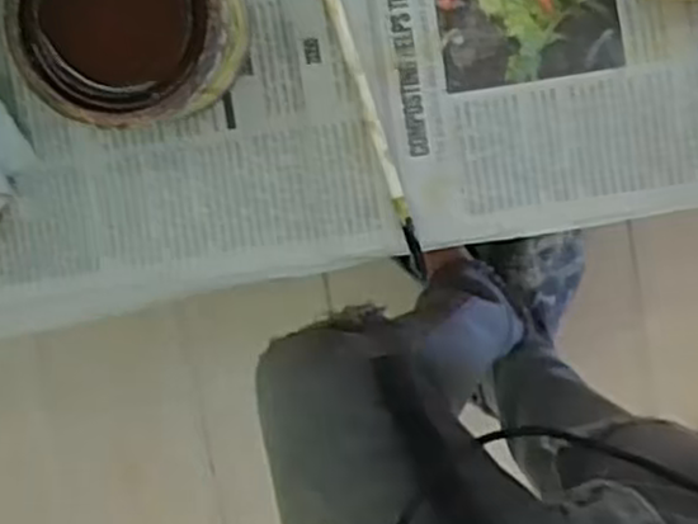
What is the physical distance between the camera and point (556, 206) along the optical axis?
380 mm

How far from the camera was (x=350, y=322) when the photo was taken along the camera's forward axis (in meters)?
0.791

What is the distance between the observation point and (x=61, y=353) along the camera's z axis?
1.159 meters

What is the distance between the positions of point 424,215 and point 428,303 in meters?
0.686

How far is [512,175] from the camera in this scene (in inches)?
14.88

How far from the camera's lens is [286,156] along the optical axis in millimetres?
378

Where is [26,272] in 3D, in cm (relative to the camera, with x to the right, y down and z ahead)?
(-13.5, 0.4, 39.0)

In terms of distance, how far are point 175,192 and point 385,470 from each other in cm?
29.1

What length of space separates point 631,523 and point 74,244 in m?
0.317

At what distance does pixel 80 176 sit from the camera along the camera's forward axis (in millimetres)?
379

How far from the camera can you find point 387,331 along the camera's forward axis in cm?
78.3

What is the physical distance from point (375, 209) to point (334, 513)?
287 millimetres

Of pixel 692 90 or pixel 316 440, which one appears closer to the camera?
pixel 692 90

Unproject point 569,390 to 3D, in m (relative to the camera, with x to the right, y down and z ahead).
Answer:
(0.228, 0.131, 0.993)

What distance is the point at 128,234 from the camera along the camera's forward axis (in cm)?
38.4

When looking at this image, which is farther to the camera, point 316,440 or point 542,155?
point 316,440

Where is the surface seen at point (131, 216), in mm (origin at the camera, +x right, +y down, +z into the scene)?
(-90, -19, 383)

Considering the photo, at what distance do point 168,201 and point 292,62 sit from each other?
0.076 meters

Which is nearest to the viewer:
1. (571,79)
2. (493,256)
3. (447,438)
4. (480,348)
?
(571,79)

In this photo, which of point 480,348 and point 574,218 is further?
point 480,348

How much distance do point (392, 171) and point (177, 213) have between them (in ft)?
0.296

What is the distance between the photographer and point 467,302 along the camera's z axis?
37.34 inches

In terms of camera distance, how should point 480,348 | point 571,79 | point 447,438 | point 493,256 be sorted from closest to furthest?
point 571,79
point 447,438
point 480,348
point 493,256
